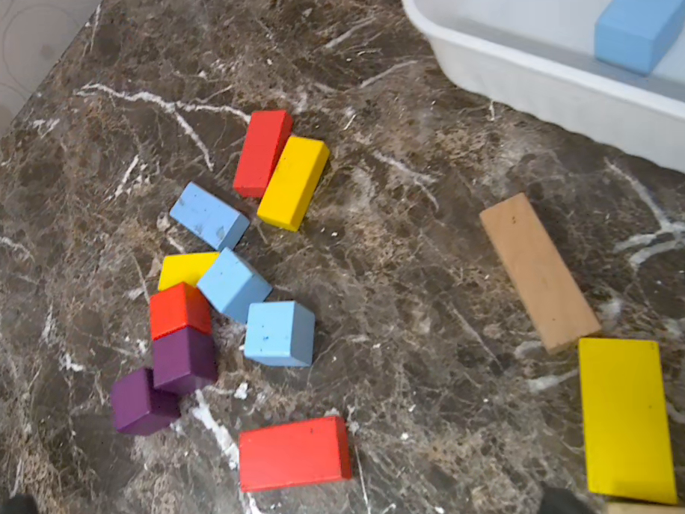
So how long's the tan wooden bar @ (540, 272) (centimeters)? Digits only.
7.4
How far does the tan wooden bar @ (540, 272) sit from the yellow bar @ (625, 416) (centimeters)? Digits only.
6.7
